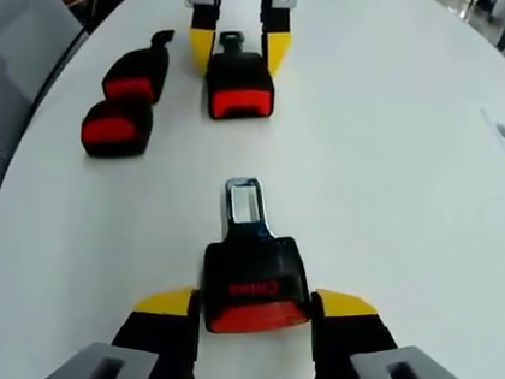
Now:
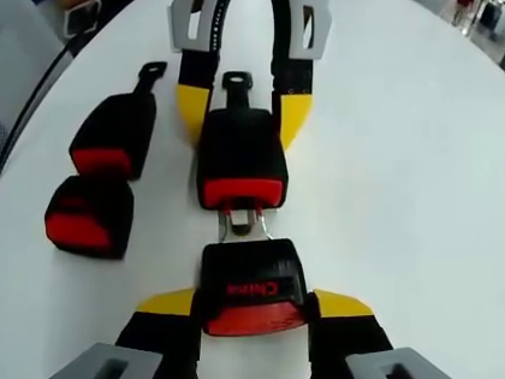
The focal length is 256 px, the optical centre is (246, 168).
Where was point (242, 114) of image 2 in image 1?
[237, 55]
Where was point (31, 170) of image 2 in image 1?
[61, 112]
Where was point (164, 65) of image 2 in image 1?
[171, 32]
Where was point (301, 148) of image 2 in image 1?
[286, 80]
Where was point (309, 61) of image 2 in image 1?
[287, 10]
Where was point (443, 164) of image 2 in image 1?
[414, 98]
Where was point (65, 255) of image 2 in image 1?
[94, 160]
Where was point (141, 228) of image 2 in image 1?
[159, 135]
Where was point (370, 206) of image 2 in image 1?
[345, 119]
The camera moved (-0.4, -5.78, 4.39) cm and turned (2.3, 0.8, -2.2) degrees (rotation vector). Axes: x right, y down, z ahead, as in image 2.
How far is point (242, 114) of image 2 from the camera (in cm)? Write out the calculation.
In image 1: (237, 55)
Lens distortion: too large to triangulate
Depth: about 17.5 cm
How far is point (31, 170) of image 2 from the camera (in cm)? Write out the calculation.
In image 1: (61, 112)
Lens distortion: too large to triangulate
Depth: about 16.4 cm
